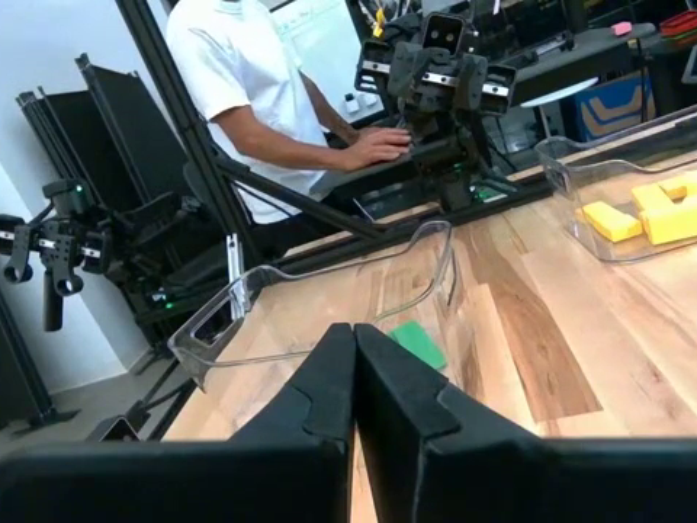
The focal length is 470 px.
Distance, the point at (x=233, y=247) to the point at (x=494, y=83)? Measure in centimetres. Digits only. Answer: 47.4
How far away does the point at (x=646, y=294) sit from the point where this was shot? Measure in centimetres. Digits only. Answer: 42.0
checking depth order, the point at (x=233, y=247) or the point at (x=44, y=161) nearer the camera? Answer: point at (x=233, y=247)
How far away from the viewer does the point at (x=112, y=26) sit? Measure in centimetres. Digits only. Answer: 312.9
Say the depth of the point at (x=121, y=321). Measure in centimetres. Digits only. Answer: 303.3
